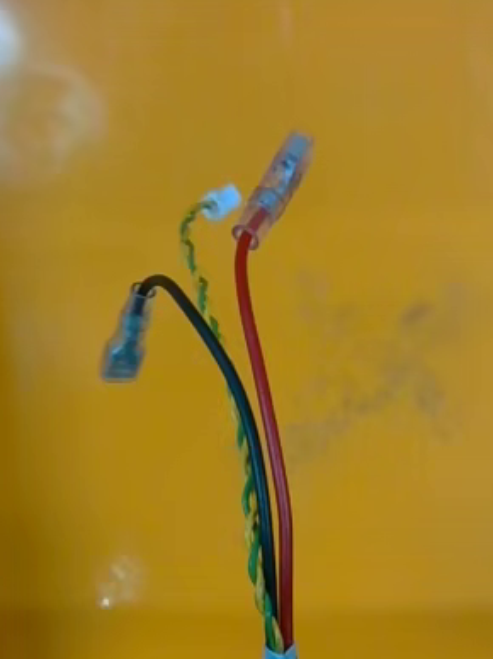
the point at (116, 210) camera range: 219 mm
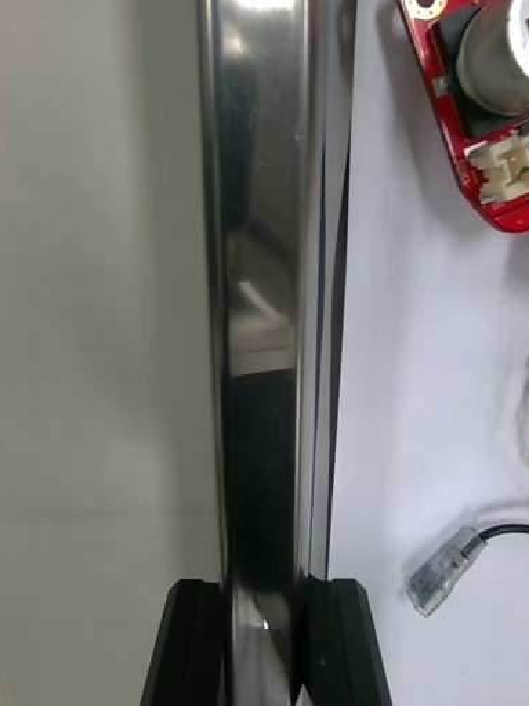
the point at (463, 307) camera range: 114 mm
